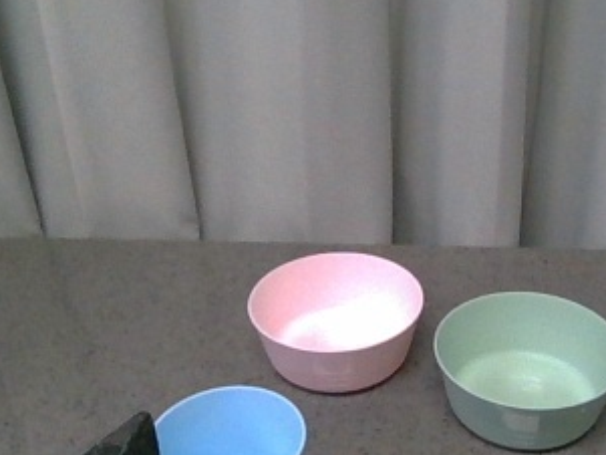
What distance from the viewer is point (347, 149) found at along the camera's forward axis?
0.664 meters

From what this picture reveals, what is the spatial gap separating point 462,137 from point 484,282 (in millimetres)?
122

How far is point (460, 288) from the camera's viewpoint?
63.6 cm

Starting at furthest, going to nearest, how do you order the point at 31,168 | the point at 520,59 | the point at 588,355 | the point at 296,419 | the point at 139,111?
the point at 31,168
the point at 139,111
the point at 520,59
the point at 588,355
the point at 296,419

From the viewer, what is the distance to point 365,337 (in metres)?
0.584

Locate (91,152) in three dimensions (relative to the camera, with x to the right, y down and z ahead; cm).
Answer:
(-17.1, -6.2, 68.9)

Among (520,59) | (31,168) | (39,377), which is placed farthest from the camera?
(31,168)

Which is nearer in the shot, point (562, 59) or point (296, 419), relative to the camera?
point (296, 419)

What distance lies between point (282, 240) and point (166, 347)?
169 millimetres

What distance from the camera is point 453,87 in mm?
640

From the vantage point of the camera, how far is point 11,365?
1.940ft

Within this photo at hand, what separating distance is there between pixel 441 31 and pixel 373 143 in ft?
0.350

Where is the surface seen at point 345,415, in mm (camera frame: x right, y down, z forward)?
(28, 121, 512)

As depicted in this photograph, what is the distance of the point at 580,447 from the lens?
0.468 meters

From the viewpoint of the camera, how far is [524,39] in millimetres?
607

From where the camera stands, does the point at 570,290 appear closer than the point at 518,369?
No

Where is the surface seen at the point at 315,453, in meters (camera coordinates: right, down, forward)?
(0.008, 0.138, 0.486)

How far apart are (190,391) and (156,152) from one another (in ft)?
0.738

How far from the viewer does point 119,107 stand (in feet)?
2.176

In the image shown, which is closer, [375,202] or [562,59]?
[562,59]

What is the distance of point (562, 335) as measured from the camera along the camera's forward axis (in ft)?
1.721

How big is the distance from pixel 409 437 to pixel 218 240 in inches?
12.25

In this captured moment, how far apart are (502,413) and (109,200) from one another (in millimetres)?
408
